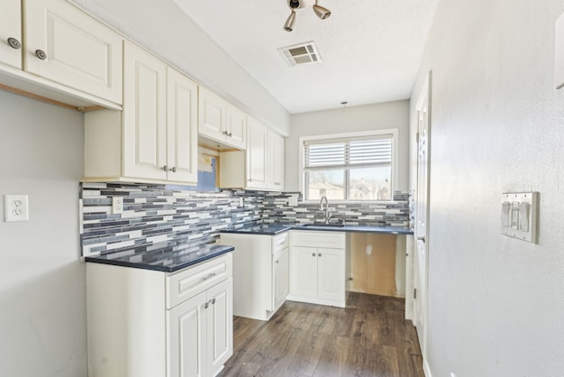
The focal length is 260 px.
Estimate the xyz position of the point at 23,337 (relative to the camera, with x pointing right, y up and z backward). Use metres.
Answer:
(-1.29, -0.75, -1.28)

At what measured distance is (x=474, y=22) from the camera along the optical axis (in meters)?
0.97

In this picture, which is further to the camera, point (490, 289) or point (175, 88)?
point (175, 88)

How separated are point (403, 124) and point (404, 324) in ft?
7.68

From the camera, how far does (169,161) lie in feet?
5.65

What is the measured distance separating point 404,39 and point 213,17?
1.48 m

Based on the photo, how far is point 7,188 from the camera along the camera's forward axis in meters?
1.22

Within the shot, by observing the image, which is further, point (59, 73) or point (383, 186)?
point (383, 186)

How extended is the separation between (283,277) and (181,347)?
1600 mm

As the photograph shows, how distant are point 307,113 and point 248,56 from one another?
1.64 metres

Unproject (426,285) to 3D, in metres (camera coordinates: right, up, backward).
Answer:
(1.03, -0.69, -1.82)

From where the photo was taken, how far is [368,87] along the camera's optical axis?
9.68ft

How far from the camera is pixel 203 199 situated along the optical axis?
2568mm

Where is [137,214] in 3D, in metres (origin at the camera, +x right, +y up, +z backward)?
(-1.05, -0.19, -1.86)

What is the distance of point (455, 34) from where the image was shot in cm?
124

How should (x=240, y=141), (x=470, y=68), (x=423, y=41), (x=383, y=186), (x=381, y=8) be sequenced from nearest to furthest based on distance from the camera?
(x=470, y=68) < (x=381, y=8) < (x=423, y=41) < (x=240, y=141) < (x=383, y=186)

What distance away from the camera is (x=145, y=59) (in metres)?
1.54

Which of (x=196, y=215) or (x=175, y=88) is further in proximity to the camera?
(x=196, y=215)

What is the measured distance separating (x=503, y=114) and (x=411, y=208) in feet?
8.04

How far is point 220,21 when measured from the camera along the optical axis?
1847 millimetres

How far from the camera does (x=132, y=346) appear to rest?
4.79 feet

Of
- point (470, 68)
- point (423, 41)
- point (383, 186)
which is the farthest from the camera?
point (383, 186)

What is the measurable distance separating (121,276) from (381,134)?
3244mm
